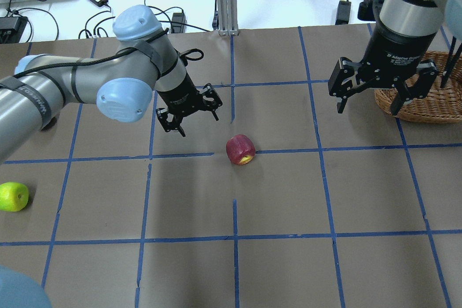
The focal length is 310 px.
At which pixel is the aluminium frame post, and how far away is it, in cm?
(228, 9), 97.1 cm
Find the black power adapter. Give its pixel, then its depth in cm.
(343, 12), 115.5 cm
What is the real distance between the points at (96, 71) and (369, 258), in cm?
72.0
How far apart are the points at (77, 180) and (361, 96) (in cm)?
87.8
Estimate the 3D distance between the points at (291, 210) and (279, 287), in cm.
19.2
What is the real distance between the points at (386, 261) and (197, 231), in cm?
46.9
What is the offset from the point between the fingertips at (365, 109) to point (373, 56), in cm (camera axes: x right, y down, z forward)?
-4.2, -5.6, -11.7
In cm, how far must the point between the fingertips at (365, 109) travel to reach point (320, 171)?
32.2
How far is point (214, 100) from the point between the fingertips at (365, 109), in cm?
32.7
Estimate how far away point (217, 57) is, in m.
1.036
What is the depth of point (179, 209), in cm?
82.7
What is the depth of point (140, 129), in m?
0.938
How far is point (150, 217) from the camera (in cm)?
82.3
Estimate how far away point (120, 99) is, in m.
0.457
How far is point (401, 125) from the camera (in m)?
0.895
